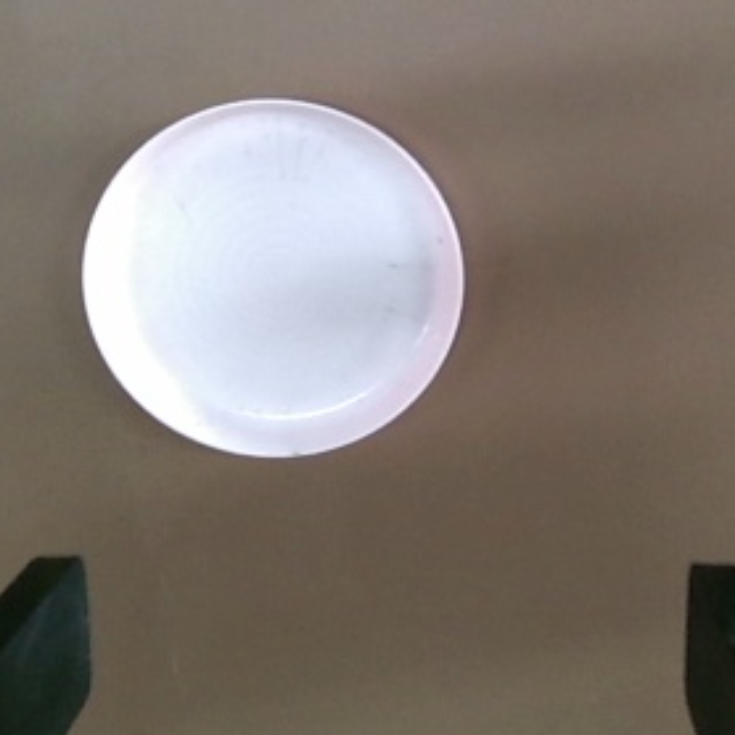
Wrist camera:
**Tell me if the plate would slide into a 0.098 meters opening without touching the sides. Answer yes or no.**
No.

**Could you estimate how far the plate is from the camera, in m?**
0.517

